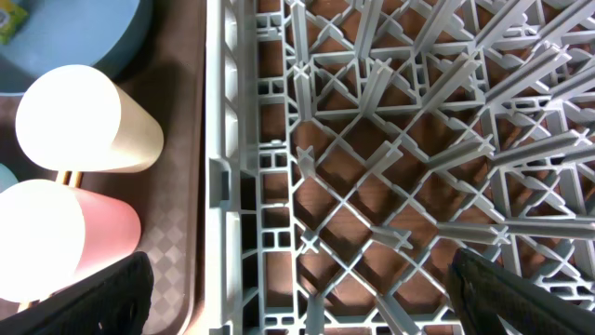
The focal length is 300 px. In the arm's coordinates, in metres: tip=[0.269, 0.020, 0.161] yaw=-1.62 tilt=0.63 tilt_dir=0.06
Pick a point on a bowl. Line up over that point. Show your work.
Bowl: at (75, 32)
Where the gripper would land: (310, 247)
Gap right in the image ≈ -0.243 m
Gap up in the image ≈ 0.214 m
Image right, in the arm's axes = (cos(yaw), sin(yaw)) = (cos(-1.62), sin(-1.62)) = (-0.049, -0.999)
Image up, in the arm's axes = (-sin(yaw), cos(yaw)) = (0.999, -0.049)
Move = gap right · image right + gap up · image up = -0.243 · (-0.049, -0.999) + 0.214 · (0.999, -0.049) = (0.226, 0.232) m
Goal = tip + move = (0.269, 0.020) + (0.226, 0.232) = (0.495, 0.252) m
Length of the move = √(0.226² + 0.232²) = 0.324 m
Lined up already (within 0.02 m)? 0.324 ≥ 0.02, so no
